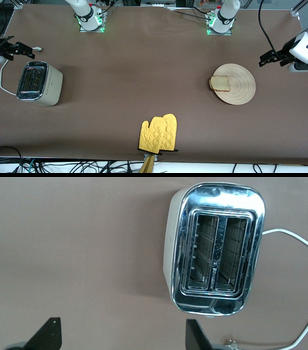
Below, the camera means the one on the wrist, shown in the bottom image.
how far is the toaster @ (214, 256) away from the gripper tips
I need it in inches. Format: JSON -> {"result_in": 10.5}
